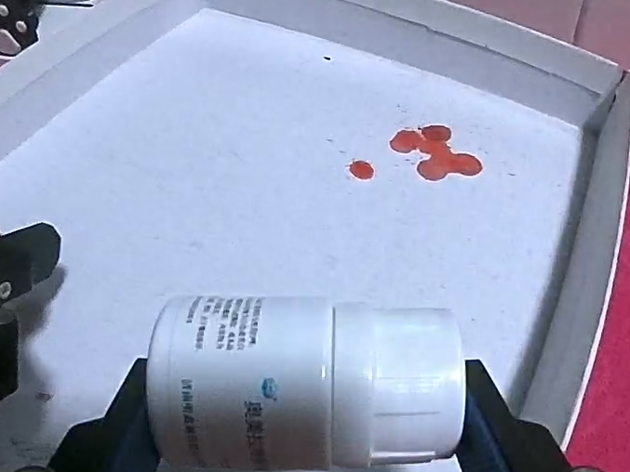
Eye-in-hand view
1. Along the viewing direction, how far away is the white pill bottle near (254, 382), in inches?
3.8
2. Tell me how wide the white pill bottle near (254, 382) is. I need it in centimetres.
3.3
